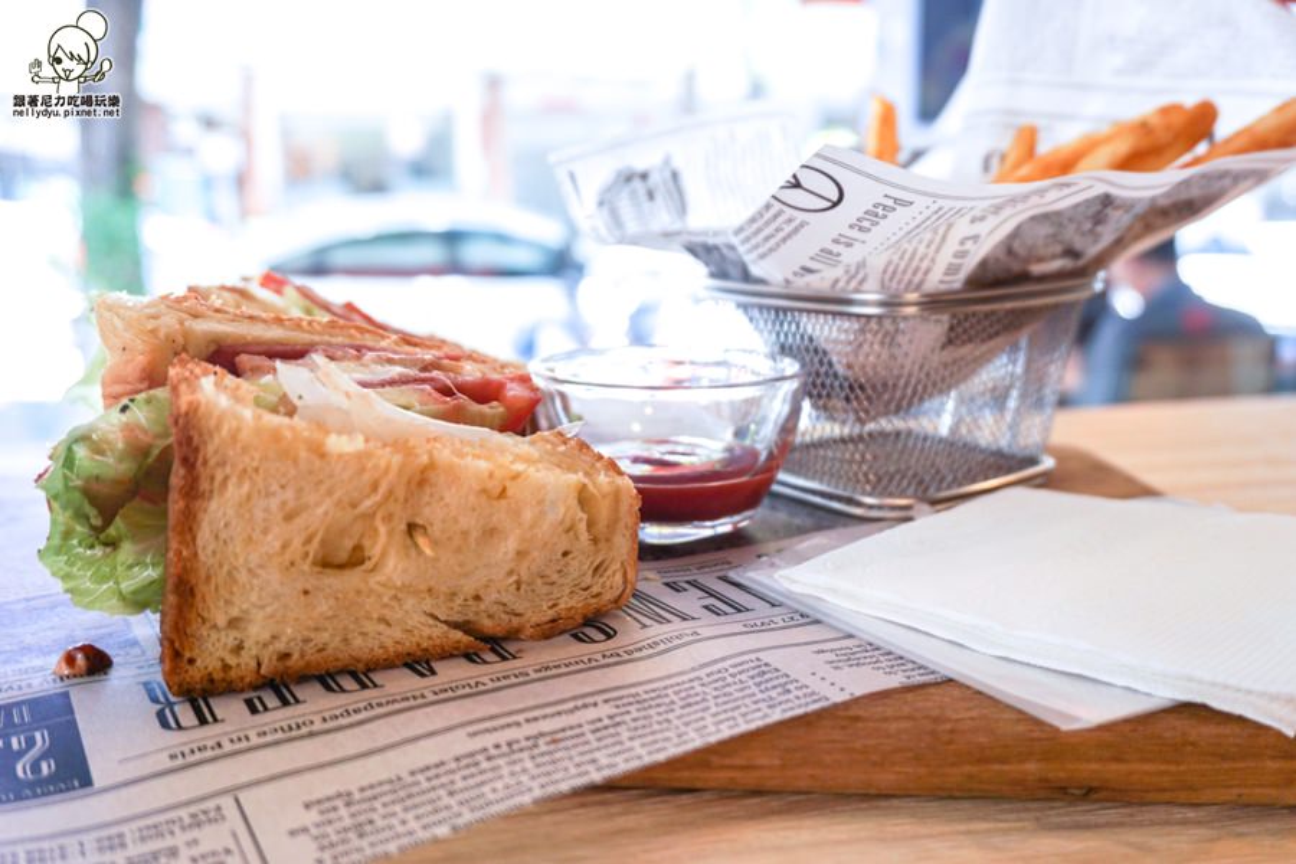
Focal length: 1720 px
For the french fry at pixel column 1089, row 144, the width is one centimetre.
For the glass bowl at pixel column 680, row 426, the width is eight centimetres.
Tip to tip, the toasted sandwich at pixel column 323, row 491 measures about fourteen centimetres.
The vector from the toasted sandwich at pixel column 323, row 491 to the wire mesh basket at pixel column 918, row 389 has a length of twenty-one centimetres.
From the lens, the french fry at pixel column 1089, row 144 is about fifty-three centimetres away.
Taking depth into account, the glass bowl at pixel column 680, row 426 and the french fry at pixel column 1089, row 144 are sixteen centimetres apart.
